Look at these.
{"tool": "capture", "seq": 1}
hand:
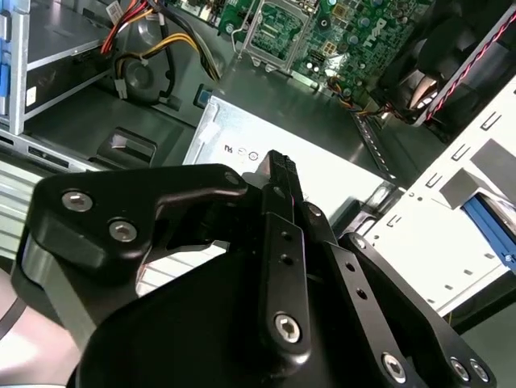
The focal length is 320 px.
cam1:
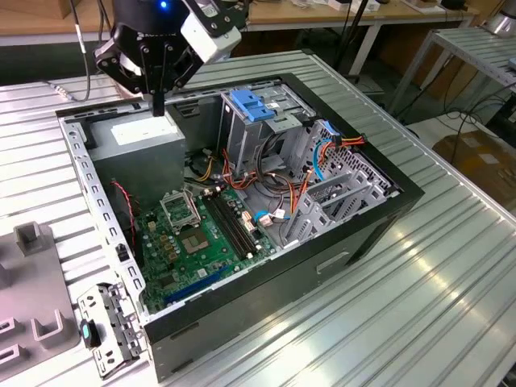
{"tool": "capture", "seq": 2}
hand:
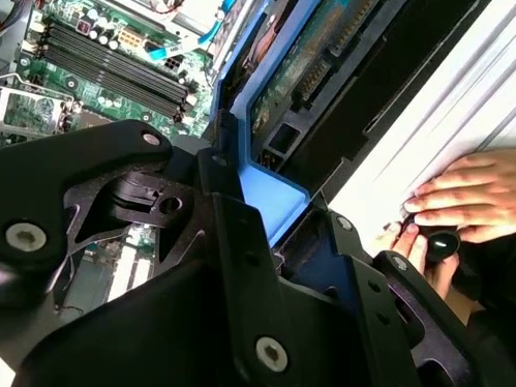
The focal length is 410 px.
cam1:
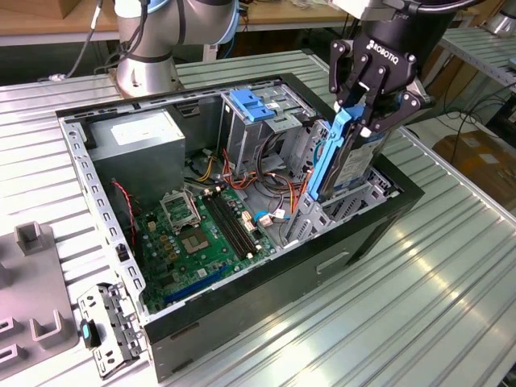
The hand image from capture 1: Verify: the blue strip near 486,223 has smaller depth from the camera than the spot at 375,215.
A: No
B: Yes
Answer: A: No
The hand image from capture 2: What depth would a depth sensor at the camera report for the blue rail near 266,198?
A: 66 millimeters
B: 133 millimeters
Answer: B: 133 millimeters
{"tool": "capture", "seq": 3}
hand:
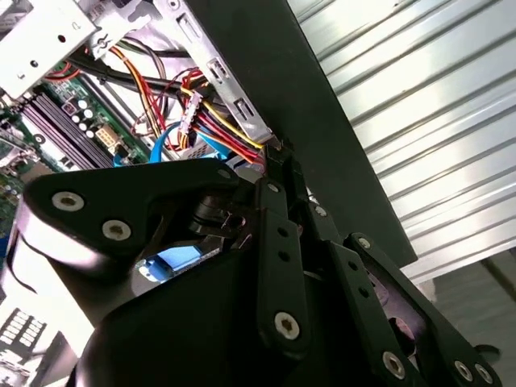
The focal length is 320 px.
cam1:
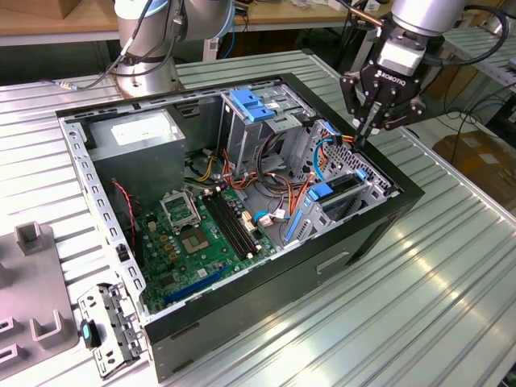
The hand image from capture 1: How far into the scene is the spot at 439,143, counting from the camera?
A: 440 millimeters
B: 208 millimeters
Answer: B: 208 millimeters
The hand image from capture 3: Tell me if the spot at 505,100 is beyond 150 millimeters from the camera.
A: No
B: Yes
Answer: B: Yes
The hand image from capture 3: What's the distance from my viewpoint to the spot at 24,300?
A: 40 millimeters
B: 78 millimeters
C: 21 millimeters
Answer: B: 78 millimeters
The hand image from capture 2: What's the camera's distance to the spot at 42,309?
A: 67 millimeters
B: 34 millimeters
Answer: A: 67 millimeters
